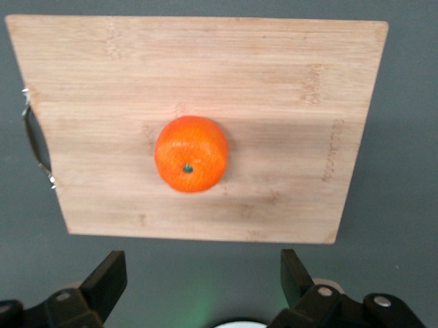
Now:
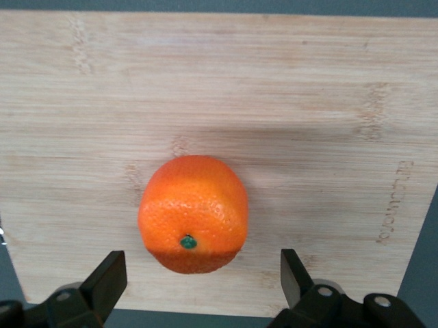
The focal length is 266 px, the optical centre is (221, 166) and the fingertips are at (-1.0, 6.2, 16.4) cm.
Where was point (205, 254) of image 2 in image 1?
[198, 176]
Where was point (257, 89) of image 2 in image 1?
[233, 69]
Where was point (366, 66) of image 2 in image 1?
[306, 53]
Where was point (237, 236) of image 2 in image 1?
[219, 164]
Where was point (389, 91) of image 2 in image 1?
[323, 70]
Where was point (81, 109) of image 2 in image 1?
[111, 84]
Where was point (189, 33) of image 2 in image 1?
[186, 30]
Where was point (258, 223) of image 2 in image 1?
[237, 167]
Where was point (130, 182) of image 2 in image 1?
[145, 137]
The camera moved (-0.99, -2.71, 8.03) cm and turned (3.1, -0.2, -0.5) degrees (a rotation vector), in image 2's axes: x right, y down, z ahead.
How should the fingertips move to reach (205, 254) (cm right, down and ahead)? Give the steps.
Same point in image 1: (198, 176)
Lens distortion: small
With the camera's turn undone = (198, 176) rotated by (-3.1, 0.2, 0.5) degrees = (199, 190)
Disparity in y = 190 − 254 = -64 px
Pixels from centre = 190 − 166 = 24 px
Depth = (focal length × move down − pixels from centre × move ahead) / disparity = (266 × (-2.71) − 24 × 8.03) / (-64) = (-720.86 − 192.72) / (-64) = -913.58 / (-64) = 14.3 cm
Right of the camera = (x − centre x) × depth / focal length = (205 − 221) × 14.3 / 266 = -0.9 cm
Down from the camera = (y − centre y) × depth / focal length = (254 − 166) × 14.3 / 266 = 4.7 cm
From the fingertips = (right, down, depth) − fingertips = (-0.9, 4.7, 14.3) − (-1.0, 6.2, 16.4) = (0.1, -1.5, -2.1) cm
Would the fingertips close on that exact spot? maybe
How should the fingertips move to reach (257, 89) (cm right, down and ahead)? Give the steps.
Same point in image 1: (233, 69)
Lens distortion: small
With the camera's turn undone = (233, 69) rotated by (-3.1, 0.2, 0.5) degrees = (234, 85)
Disparity in x = 234 − 257 = -23 px
Pixels from centre = 234 − 221 = 13 px
Depth = (focal length × move right − pixels from centre × move ahead) / disparity = (266 × (-0.99) − 13 × 8.03) / (-23) = (-263.34 − 104.39) / (-23) = -367.73 / (-23) = 16.0 cm
Right of the camera = (x − centre x) × depth / focal length = (257 − 221) × 16.0 / 266 = 2.2 cm
Down from the camera = (y − centre y) × depth / focal length = (89 − 166) × 16.0 / 266 = -4.6 cm
From the fingertips = (right, down, depth) − fingertips = (2.2, -4.6, 16.0) − (-1.0, 6.2, 16.4) = (3.2, -10.8, -0.4) cm
Would the fingertips close on that exact spot? no
